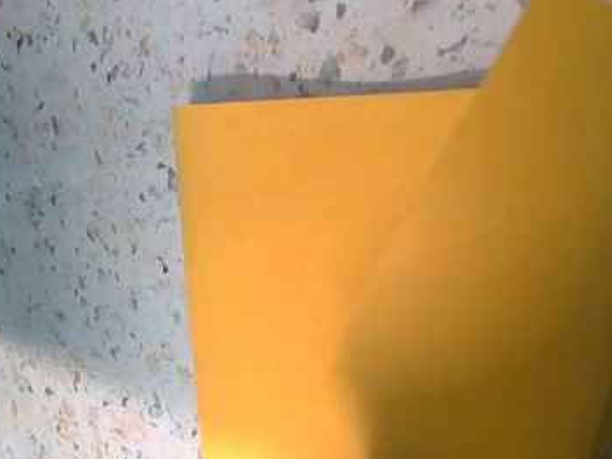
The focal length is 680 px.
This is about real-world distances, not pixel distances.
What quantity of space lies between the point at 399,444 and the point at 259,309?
3.0 cm

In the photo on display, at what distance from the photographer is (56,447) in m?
0.155

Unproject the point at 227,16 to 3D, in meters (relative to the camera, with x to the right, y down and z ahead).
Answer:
(-0.011, -0.030, 0.100)

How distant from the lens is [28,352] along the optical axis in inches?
6.19

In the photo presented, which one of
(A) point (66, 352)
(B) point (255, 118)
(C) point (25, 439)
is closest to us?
(B) point (255, 118)

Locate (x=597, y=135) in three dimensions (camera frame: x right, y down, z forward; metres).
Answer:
(0.027, -0.009, 0.062)

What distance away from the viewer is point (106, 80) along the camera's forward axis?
12.2cm

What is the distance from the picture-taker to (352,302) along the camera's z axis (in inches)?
3.45

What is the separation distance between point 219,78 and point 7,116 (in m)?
0.066

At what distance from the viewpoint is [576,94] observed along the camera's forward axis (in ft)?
0.207

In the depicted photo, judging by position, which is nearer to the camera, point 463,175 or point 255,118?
point 463,175

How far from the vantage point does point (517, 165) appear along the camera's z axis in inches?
2.65

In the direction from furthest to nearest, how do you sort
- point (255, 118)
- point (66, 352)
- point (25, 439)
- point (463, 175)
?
point (25, 439) → point (66, 352) → point (255, 118) → point (463, 175)

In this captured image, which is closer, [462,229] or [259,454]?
[462,229]

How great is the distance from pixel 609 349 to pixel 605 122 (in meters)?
0.022

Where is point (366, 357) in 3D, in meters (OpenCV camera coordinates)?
(0.008, 0.016, 0.085)

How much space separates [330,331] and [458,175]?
3.0 centimetres

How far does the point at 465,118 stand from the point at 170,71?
0.181 feet

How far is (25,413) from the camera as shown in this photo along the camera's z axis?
16.2 cm

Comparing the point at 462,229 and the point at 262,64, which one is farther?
the point at 262,64

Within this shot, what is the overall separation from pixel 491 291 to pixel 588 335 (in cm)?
1.1

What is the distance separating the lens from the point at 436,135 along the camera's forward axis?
77 mm

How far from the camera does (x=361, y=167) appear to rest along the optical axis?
8.4 cm
